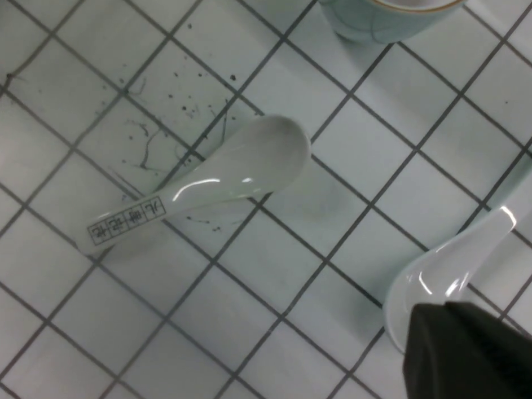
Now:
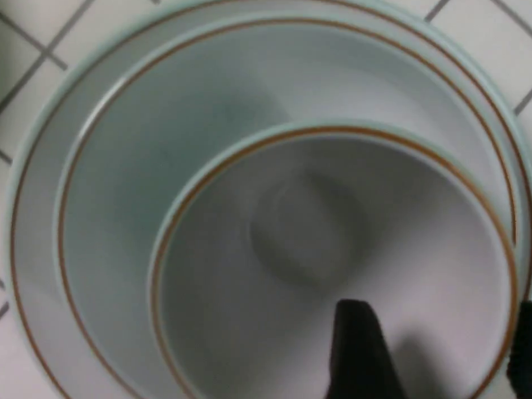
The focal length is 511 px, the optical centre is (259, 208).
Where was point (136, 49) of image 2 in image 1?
out of view
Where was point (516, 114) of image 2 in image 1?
out of view
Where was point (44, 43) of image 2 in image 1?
out of view
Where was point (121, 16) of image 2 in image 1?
out of view
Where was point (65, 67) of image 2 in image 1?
out of view
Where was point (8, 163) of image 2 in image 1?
out of view
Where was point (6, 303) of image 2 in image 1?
out of view
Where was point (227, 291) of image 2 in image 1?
out of view
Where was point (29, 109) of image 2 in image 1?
out of view
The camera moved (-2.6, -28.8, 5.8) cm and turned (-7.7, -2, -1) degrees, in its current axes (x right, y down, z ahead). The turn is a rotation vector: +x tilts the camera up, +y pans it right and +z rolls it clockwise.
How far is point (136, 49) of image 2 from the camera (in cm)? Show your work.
Match in image 1: out of view, so can't triangulate
Depth by eye ≈ 16.9 cm
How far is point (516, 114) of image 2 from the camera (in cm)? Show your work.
Match in image 1: out of view, so can't triangulate
Depth by eye ≈ 19.3 cm
